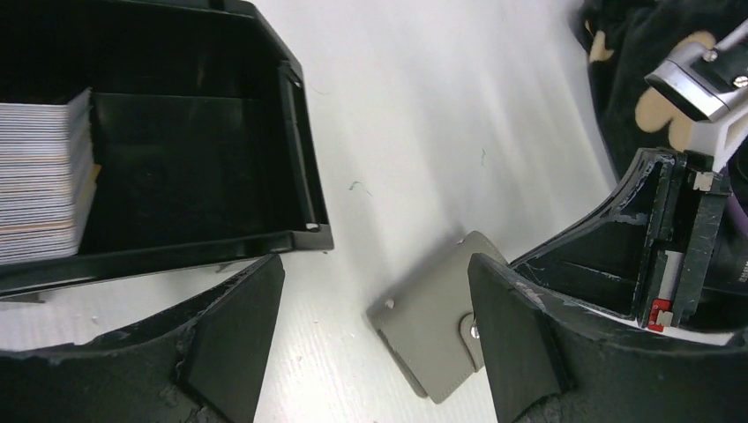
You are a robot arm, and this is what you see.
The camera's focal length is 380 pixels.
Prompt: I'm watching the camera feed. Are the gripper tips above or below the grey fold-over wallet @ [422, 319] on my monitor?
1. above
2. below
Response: 1

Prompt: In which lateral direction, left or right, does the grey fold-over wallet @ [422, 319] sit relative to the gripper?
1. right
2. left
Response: 1

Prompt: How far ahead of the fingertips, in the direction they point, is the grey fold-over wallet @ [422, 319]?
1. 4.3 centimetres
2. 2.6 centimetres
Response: 2

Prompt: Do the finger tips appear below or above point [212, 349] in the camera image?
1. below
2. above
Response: 2

